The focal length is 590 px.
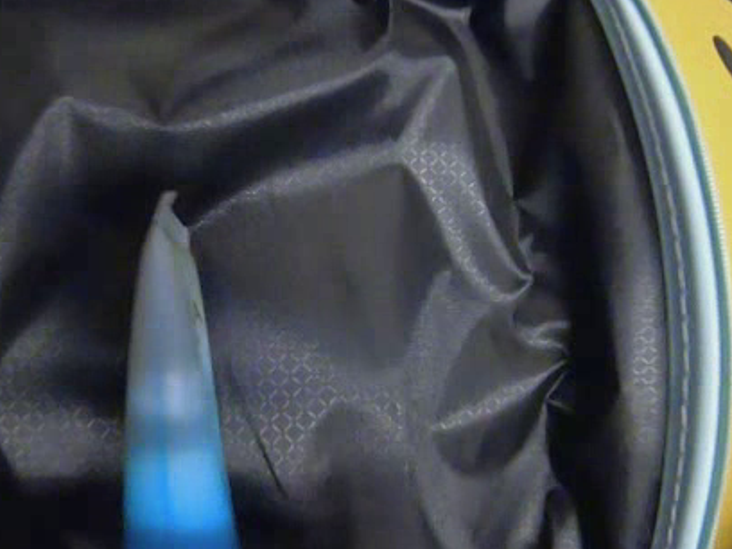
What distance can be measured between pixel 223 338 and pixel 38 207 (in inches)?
2.39

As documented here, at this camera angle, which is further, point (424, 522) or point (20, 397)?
point (424, 522)

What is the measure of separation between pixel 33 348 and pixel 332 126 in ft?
0.351

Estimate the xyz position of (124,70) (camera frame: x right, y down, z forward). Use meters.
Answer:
(-0.061, -0.066, 0.136)

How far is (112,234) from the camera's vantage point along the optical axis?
13.1cm

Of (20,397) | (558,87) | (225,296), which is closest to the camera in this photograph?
(20,397)

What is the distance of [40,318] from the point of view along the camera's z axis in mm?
119

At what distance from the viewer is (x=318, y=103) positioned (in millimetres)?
161

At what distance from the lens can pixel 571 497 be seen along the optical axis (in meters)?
0.172

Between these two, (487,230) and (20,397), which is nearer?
(20,397)

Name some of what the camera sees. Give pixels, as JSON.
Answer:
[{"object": "slim blue tube", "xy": [183, 479]}]

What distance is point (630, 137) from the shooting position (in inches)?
6.07

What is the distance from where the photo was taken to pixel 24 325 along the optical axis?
117 millimetres

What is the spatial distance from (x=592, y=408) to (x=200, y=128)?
5.88 inches

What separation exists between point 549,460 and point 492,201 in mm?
99

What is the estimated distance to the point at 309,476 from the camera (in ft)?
0.471

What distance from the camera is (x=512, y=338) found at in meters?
0.177

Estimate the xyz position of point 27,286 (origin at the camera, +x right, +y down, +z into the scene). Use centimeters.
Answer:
(-8.0, 0.0, 11.9)
